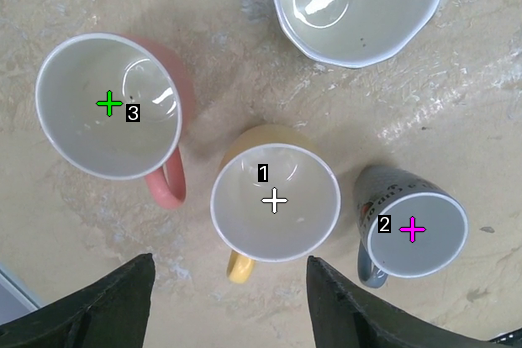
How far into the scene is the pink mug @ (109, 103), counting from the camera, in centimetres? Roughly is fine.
26
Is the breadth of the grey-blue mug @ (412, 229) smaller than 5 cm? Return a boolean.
false
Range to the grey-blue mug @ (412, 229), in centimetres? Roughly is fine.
28
